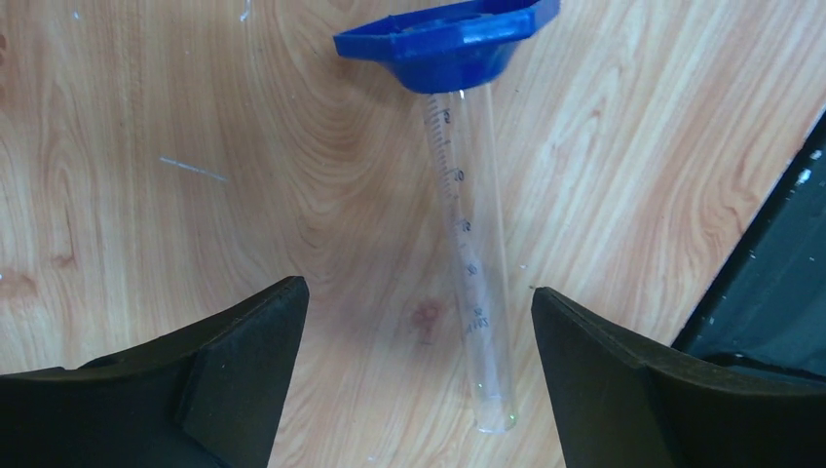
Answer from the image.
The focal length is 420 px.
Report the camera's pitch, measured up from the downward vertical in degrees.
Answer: 26
